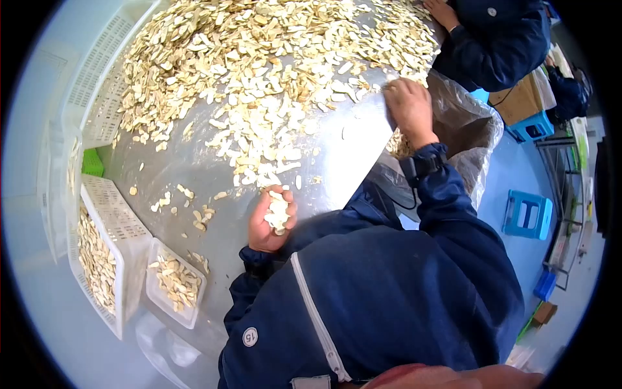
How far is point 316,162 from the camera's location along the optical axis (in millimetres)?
420

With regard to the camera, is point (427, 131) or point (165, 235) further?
point (165, 235)

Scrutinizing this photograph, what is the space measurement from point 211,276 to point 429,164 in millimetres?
576

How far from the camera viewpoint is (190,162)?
0.432 m

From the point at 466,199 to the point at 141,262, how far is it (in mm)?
811

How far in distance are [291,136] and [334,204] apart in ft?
0.562

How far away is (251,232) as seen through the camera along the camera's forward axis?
37.6 cm

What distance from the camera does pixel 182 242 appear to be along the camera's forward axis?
1.457 feet

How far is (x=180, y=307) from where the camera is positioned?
0.447m

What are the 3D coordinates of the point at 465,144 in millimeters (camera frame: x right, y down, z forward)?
(739, -199, 686)

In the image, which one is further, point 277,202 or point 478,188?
point 478,188

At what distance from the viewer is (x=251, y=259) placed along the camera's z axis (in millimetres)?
378

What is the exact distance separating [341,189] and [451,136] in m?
0.705

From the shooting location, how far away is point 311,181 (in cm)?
42.1

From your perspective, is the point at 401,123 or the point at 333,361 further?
the point at 401,123

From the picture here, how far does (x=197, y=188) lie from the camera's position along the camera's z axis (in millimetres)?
434

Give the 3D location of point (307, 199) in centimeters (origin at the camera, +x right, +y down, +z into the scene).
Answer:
(0.4, 2.5, 42.3)

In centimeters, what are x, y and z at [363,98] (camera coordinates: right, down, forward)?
(12.9, -19.9, 40.3)

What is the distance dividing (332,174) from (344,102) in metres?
0.164

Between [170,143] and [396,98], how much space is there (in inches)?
22.08

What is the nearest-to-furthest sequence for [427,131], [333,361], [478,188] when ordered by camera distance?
1. [333,361]
2. [427,131]
3. [478,188]

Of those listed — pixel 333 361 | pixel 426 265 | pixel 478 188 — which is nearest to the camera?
pixel 333 361

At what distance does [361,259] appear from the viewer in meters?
0.218
